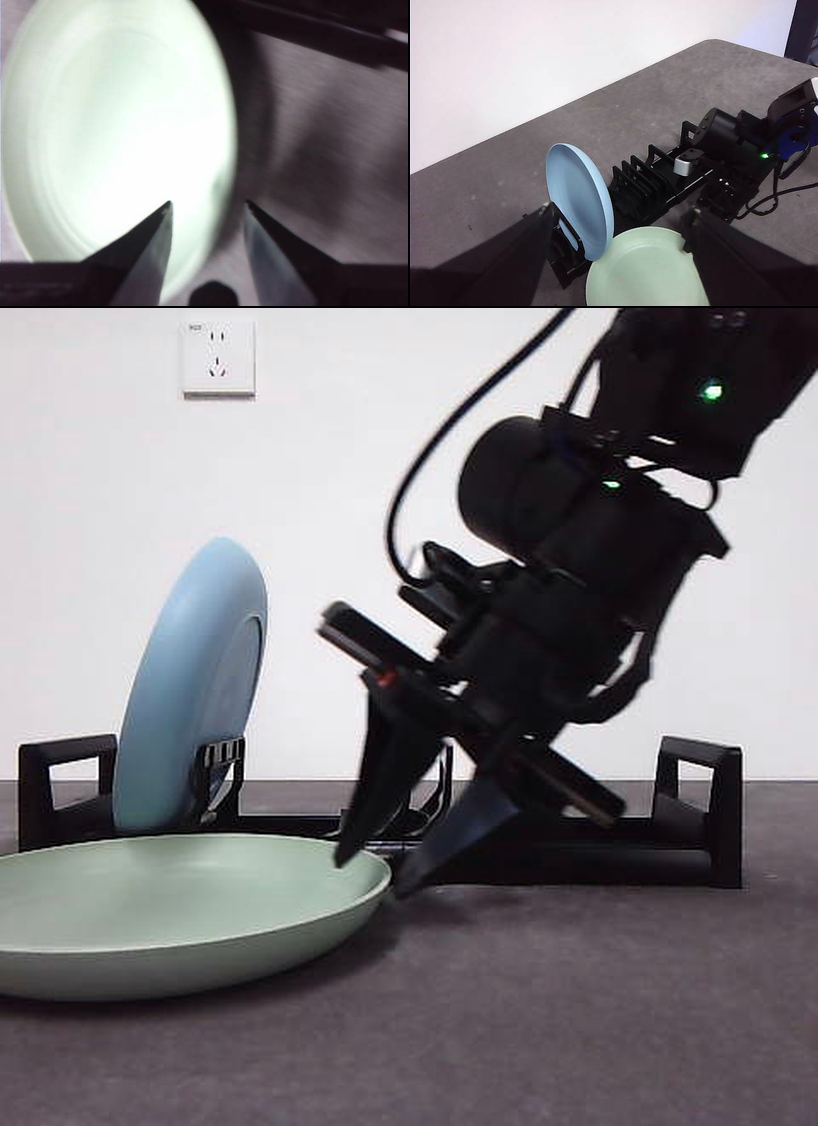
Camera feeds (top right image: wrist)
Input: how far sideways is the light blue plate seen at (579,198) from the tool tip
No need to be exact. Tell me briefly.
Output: Maybe 70 millimetres left.
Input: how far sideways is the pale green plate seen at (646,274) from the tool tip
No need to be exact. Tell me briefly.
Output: Maybe 45 millimetres right.
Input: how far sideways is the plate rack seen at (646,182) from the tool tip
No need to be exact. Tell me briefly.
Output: Maybe 51 millimetres right.
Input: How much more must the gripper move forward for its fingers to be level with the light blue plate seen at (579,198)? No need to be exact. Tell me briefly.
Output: 336 millimetres more.
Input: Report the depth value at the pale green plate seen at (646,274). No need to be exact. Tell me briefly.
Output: Around 481 millimetres.
